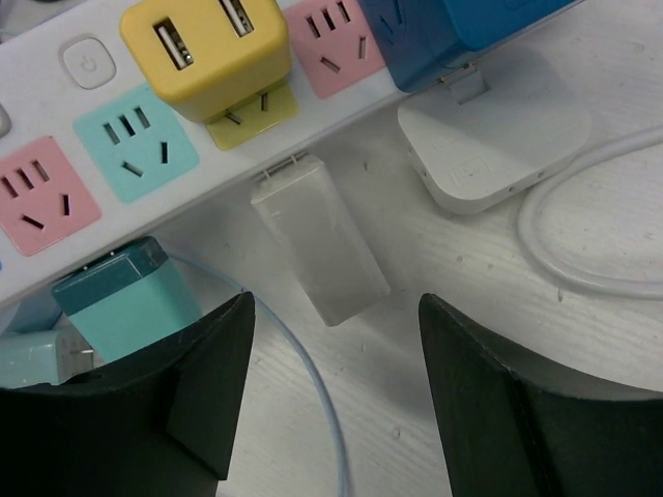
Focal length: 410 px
**As a diptych made by cutting this image in two, which panel shows the yellow plug at <207, 47>, right or left?**
left

**Suppose you trimmed away the left half of the picture. Would most of the strip remain?**
no

**If the small white plug at <321, 243> were turned to face toward the strip, which way would it face in the image, left or right?**
left

**Comparing closeness to the camera, which of these claims is a mistake: the blue plug at <465, 26> is nearer or the white adapter is nearer?**
the white adapter is nearer

**Would the white adapter need a longer hook than the yellow plug at <207, 47> to pull it in to the camera?**
yes

**Nudge the teal plug at <124, 300> a little rightward in the picture: are the blue plug at <465, 26> and the teal plug at <124, 300> then further apart or closer together?**
closer together

